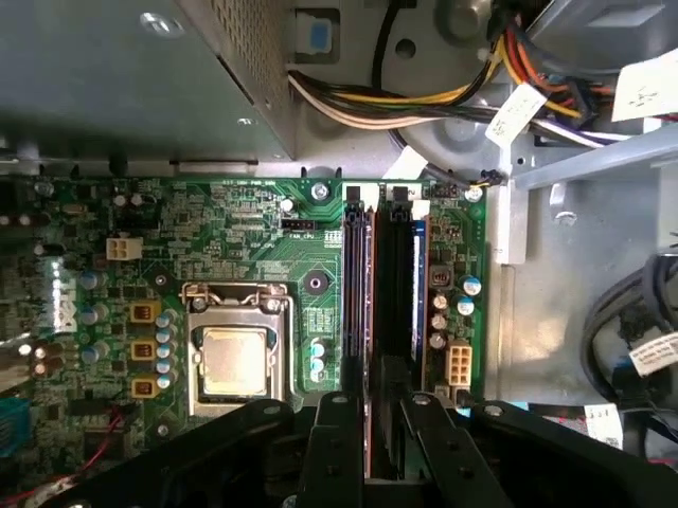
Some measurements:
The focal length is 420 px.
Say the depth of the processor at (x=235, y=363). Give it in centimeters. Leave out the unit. 19.9
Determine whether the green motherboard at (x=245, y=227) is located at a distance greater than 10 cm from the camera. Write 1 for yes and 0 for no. 1
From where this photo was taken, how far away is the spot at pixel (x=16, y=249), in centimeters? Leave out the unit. 20.1
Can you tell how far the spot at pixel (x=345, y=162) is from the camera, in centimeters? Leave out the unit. 20.6
